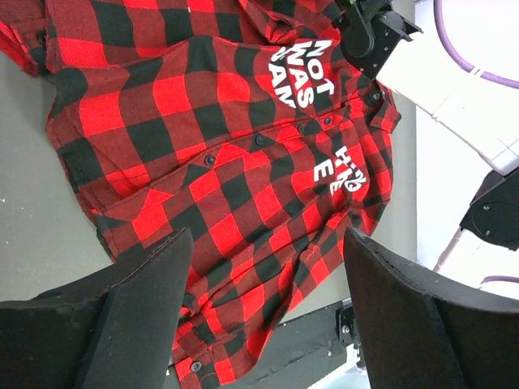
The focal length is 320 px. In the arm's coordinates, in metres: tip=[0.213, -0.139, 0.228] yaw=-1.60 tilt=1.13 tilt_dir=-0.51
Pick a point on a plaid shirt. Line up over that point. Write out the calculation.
Plaid shirt: at (219, 117)
Spot straight below the gripper: (118, 225)
Error right in the picture ≈ 0.118 m
Error up in the picture ≈ 0.129 m
Picture right, in the arm's axes = (cos(yaw), sin(yaw)) = (cos(-1.60), sin(-1.60)) = (-0.029, -1.000)
Picture up, in the arm's axes = (-sin(yaw), cos(yaw)) = (1.000, -0.029)
Move = error right * picture right + error up * picture up = 0.118 * (-0.029, -1.000) + 0.129 * (1.000, -0.029) = (0.126, -0.122) m
Target = tip + move = (0.213, -0.139) + (0.126, -0.122) = (0.339, -0.261) m
Length of the move = sqrt(0.126^2 + (-0.122)^2) = 0.175 m
Lined up before the move (within 0.02 m)? 0.175 >= 0.02, so no
